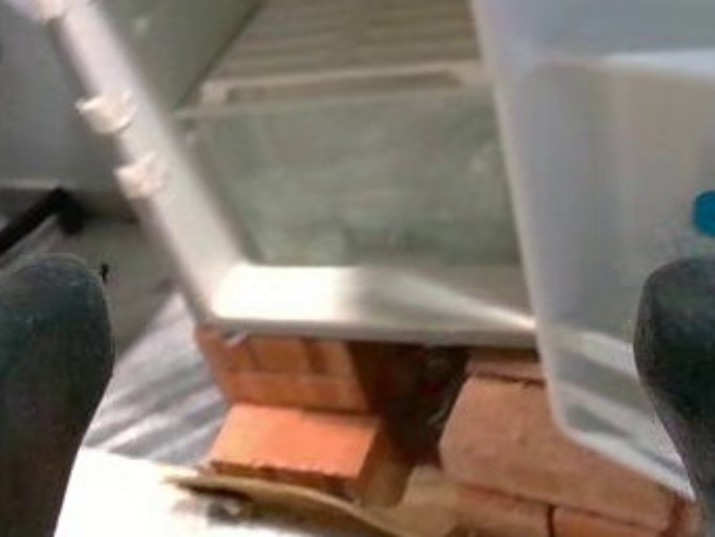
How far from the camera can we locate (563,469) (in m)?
0.782

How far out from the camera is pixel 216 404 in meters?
1.213

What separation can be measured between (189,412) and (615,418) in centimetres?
73.5

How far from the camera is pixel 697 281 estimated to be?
3.58 inches

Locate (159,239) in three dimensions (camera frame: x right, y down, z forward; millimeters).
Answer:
(-213, -31, 900)

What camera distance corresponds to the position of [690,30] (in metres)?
0.439

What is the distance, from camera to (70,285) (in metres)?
0.086

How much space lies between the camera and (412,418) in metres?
1.082

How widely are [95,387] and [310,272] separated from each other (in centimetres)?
88.6

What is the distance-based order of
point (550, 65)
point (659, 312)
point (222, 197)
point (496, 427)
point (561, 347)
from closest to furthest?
point (659, 312) → point (550, 65) → point (561, 347) → point (496, 427) → point (222, 197)

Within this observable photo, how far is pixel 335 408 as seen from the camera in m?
1.048

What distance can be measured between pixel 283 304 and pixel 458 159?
0.884 ft

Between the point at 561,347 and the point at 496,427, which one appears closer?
the point at 561,347

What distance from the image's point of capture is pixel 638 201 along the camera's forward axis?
57.3cm

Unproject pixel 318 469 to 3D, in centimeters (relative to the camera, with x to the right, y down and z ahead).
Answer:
(-4.6, 23.7, 99.7)

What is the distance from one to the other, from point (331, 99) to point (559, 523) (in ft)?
1.534

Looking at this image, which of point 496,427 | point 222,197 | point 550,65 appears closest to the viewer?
point 550,65

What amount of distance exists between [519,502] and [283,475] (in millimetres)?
312

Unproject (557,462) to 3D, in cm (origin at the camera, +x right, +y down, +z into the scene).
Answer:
(18.3, 17.9, 78.4)

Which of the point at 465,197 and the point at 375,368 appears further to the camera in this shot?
the point at 375,368

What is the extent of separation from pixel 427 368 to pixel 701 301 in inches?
41.66

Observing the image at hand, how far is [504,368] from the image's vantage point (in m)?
0.870

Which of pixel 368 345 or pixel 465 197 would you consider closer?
pixel 465 197
